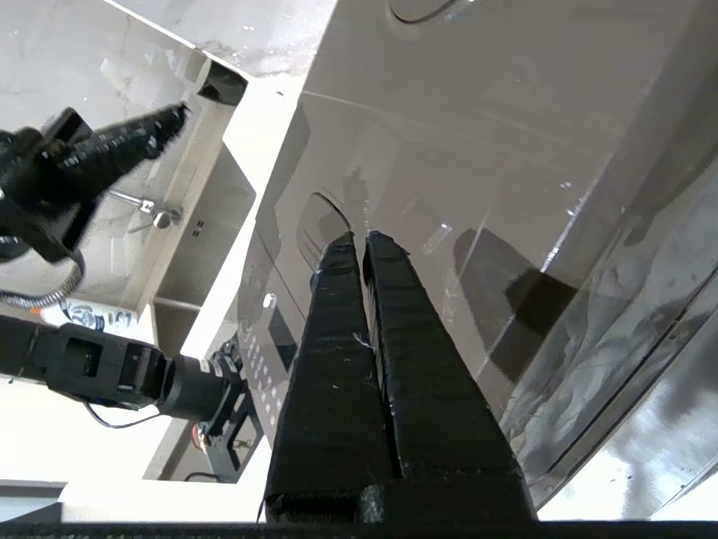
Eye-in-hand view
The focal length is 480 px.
Ranking pixel column 432, row 75 and pixel column 119, row 63 by depth, the farther comes out as pixel column 119, row 63.
Pixel column 465, row 299 sits 16.1 cm from the camera.
Out of pixel column 463, row 177 and pixel column 200, row 215, the one further from the camera is pixel column 200, row 215.
Pixel column 63, row 25 lies at roughly 98.3 cm from the camera.
Pixel column 121, row 25 sits 102.7 cm from the camera.
